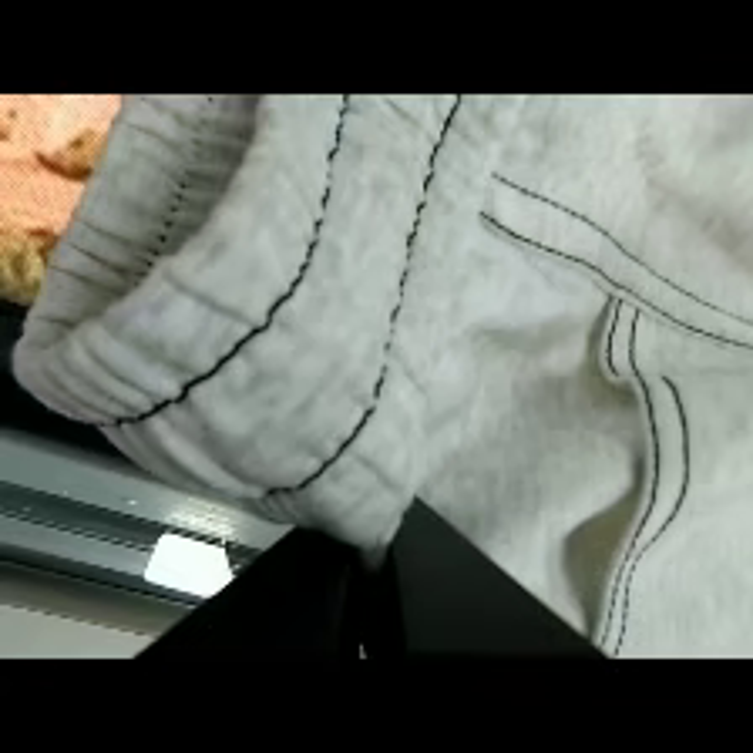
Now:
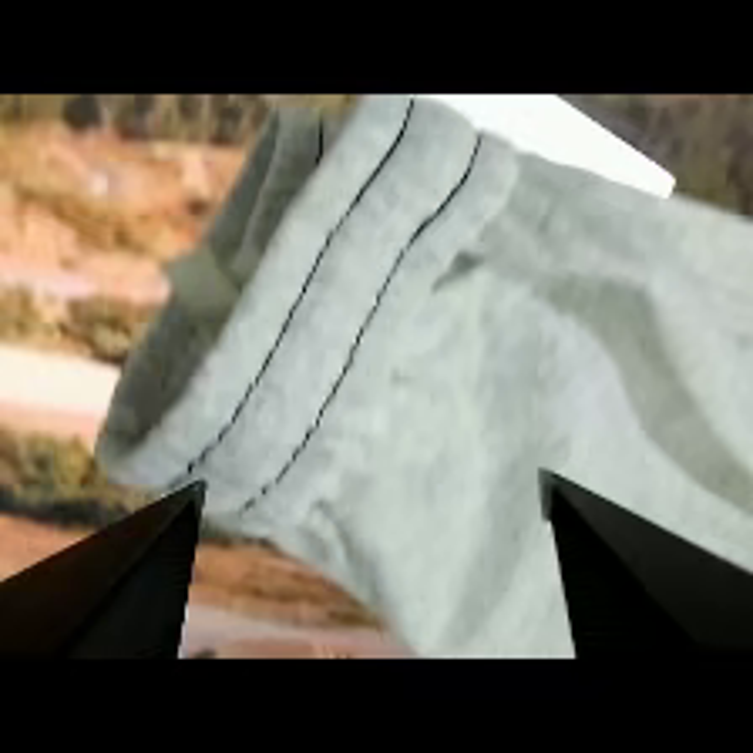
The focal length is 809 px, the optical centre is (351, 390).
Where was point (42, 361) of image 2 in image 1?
out of view
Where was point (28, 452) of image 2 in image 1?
out of view
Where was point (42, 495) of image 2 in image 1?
out of view
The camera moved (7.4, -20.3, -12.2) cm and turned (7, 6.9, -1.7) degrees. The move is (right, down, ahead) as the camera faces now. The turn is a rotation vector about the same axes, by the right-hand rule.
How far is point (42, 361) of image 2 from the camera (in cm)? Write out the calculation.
In image 1: out of view, so can't triangulate
Depth by eye ≈ 27.1 cm
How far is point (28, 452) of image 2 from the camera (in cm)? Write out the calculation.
In image 1: out of view, so can't triangulate
Depth by eye ≈ 27.6 cm
